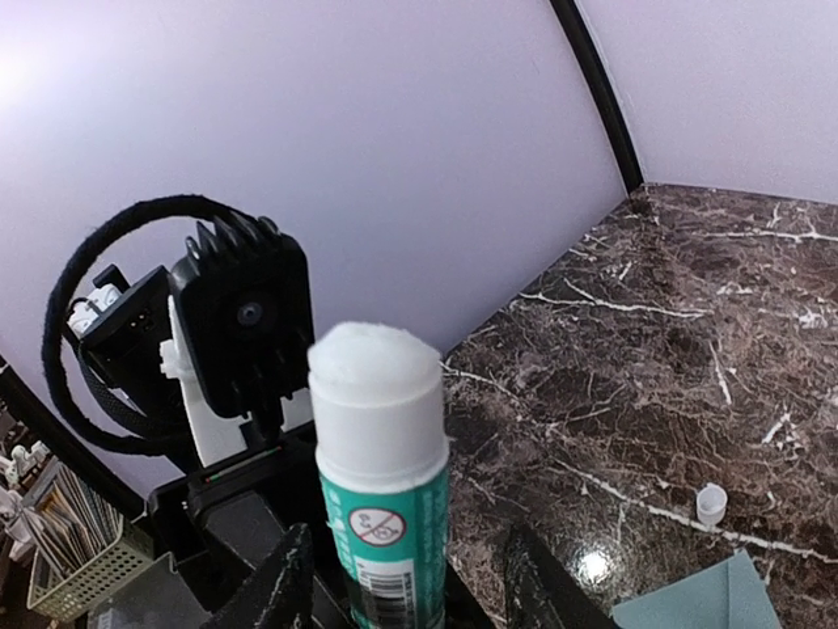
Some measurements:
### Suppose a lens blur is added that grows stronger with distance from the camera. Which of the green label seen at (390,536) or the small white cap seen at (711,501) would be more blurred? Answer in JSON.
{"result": "the small white cap"}

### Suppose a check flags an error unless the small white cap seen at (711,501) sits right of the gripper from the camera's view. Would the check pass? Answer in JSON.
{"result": "yes"}

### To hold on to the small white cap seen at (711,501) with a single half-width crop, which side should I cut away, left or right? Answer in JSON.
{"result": "left"}

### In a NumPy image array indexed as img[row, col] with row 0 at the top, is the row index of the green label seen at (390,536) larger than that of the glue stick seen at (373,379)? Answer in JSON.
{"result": "yes"}

